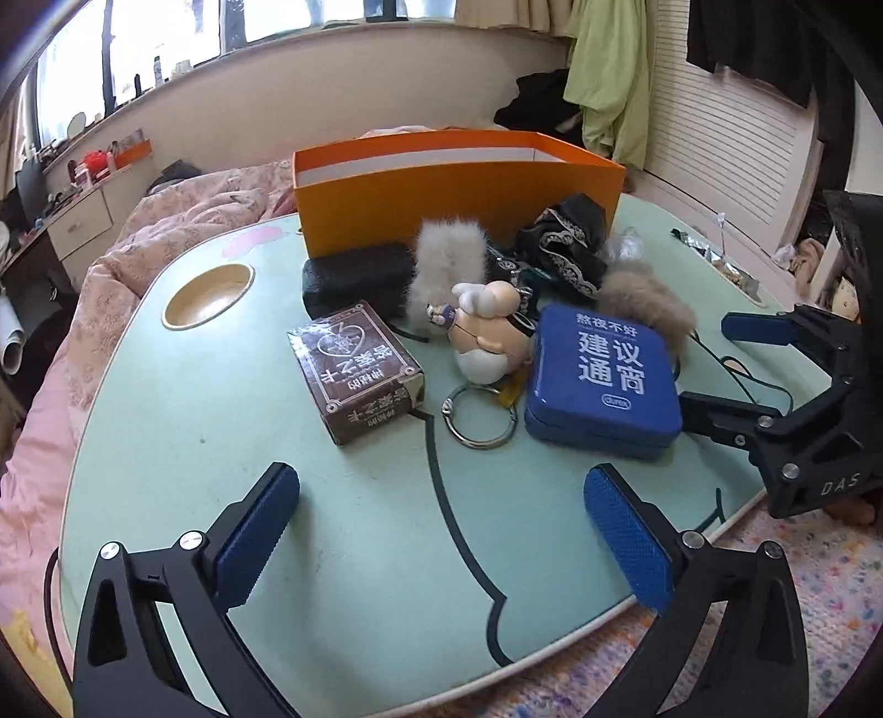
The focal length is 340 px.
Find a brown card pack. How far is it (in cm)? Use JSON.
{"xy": [363, 380], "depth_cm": 11.8}
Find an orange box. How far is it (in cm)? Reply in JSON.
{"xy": [369, 190], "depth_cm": 15.9}
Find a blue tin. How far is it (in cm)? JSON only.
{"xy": [602, 390], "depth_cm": 11.5}
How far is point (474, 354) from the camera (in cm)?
12.7
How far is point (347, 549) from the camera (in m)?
0.10
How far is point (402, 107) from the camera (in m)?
1.06
